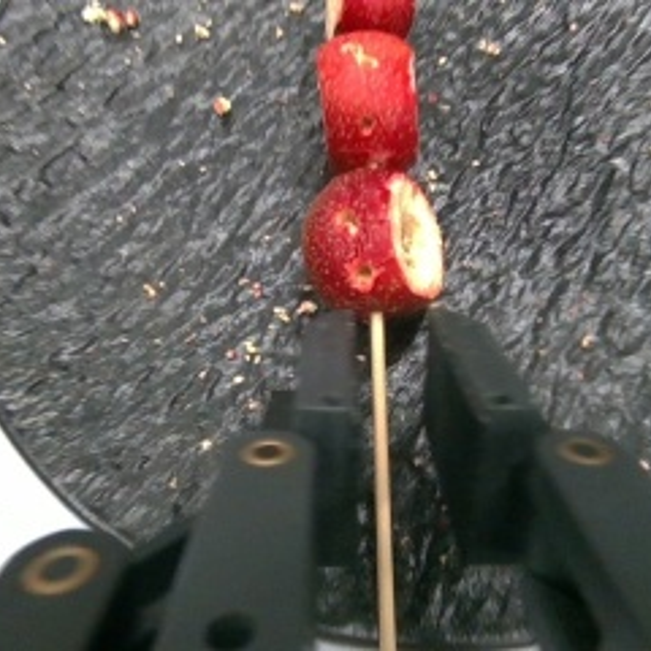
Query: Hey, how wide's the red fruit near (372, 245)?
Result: 2.3 cm
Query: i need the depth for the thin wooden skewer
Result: 10.2 cm
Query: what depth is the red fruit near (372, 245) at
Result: 9.5 cm
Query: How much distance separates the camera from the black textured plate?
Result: 14.3 cm
